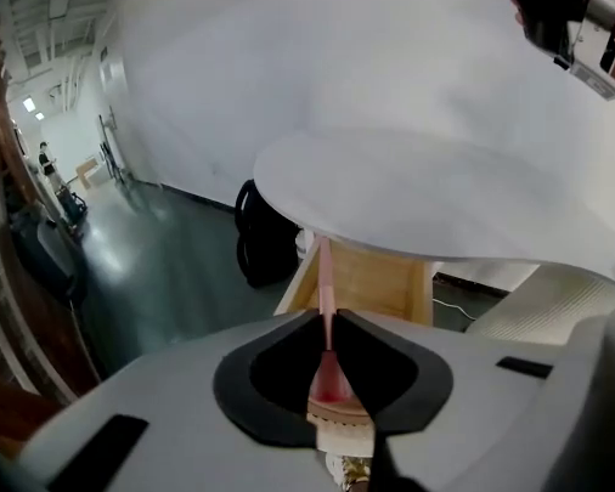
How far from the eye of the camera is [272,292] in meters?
0.999

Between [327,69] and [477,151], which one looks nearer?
[477,151]

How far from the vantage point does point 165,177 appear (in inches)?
64.74

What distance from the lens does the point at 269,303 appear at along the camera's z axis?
3.152 ft

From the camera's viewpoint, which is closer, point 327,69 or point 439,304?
point 327,69

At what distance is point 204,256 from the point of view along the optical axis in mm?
1194

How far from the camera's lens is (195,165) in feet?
4.164

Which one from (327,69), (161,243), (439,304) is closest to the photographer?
(327,69)

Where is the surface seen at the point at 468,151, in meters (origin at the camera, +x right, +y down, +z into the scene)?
(0.480, -0.274, 0.377)

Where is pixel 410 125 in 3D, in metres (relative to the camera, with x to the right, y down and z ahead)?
(0.367, -0.432, 0.509)

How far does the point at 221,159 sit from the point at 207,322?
0.986 m

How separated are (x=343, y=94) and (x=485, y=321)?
1142 mm

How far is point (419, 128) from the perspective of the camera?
0.499 meters

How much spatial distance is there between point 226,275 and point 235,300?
0.609ft

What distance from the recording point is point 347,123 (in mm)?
613

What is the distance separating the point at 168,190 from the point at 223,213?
100.9 centimetres

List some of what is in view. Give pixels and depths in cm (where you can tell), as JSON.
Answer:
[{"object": "thin pink stick", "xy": [325, 272]}, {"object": "open drawer", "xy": [372, 286], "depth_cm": 39.3}]

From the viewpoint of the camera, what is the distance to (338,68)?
47.3cm
